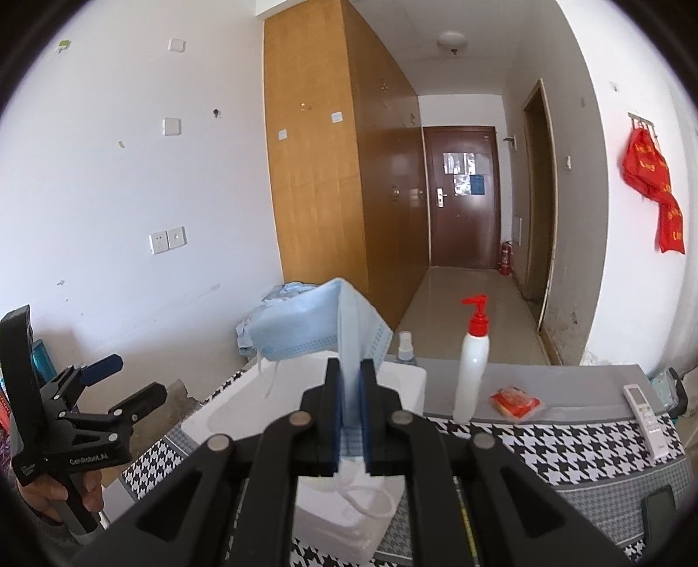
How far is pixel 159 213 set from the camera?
871 mm

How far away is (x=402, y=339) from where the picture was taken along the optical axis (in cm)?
38.5

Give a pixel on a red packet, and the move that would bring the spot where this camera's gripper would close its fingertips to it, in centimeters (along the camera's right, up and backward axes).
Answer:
[515,401], offset (26.1, -12.9, -21.0)

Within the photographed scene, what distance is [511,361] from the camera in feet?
5.078

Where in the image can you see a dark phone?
(659,510)

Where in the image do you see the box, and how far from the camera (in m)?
(261, 401), 0.265 m

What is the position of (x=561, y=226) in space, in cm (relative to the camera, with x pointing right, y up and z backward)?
(144.8, 48.4, -135.0)

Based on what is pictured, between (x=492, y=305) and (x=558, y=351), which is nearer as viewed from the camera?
(x=558, y=351)

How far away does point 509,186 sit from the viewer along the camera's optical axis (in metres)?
2.898

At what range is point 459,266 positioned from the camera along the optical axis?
3599 mm

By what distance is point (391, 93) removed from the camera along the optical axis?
1736mm

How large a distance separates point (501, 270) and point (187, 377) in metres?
3.600

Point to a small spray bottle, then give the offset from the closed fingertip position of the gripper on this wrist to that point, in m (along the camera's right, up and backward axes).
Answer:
[406, 347], offset (0.083, -0.038, -0.257)

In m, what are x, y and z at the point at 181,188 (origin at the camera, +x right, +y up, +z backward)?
(-0.750, 0.485, -0.948)

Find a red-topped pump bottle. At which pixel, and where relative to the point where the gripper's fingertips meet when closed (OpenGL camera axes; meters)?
(473, 371), offset (0.164, -0.062, -0.188)

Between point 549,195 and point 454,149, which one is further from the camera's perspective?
point 454,149

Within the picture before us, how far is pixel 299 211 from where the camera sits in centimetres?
148.4

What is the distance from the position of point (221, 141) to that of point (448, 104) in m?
3.209

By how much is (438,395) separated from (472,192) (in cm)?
349.9

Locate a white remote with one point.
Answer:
(646,419)

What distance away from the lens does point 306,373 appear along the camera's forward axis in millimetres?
298

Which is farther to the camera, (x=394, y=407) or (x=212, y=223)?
(x=212, y=223)

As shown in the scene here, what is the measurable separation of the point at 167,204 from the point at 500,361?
2098 millimetres
